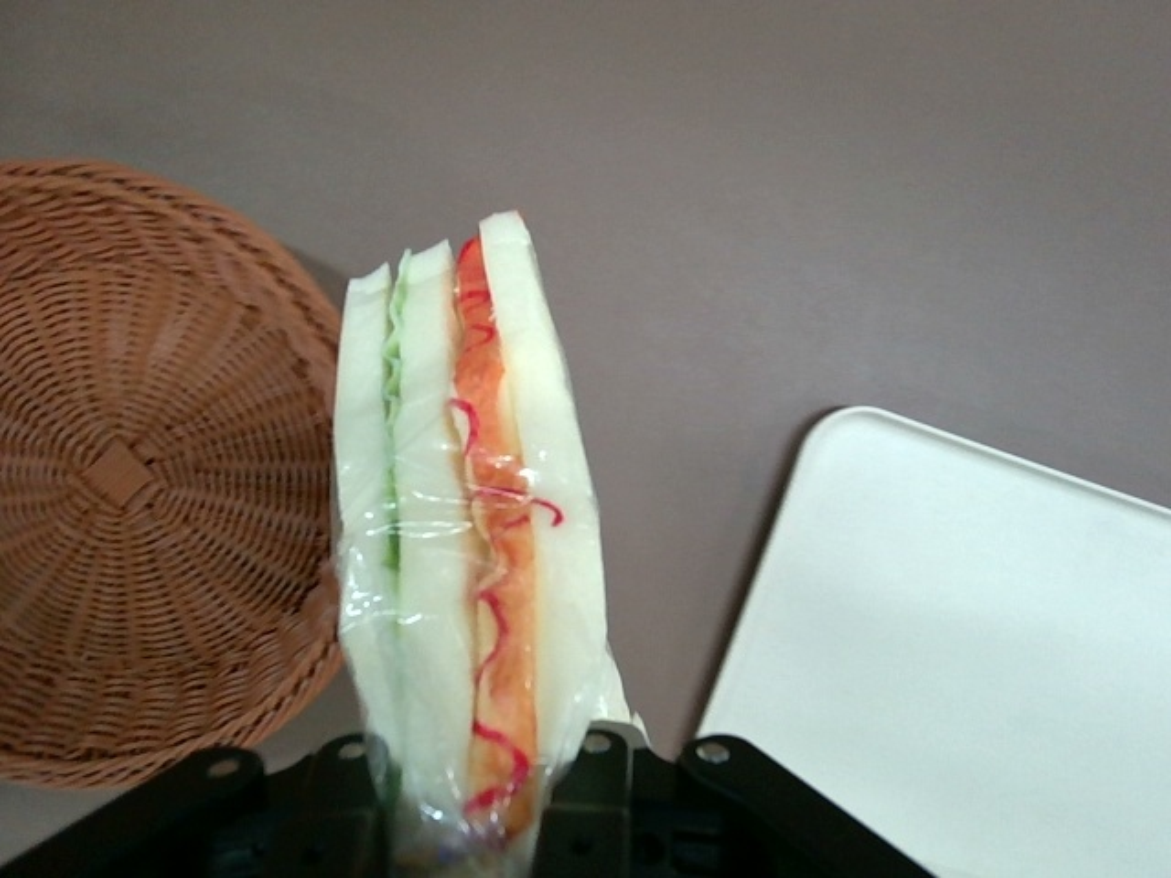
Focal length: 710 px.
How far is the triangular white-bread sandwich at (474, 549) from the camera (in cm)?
13.7
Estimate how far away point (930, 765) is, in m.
0.418
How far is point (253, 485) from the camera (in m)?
0.365
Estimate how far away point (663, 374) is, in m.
0.388
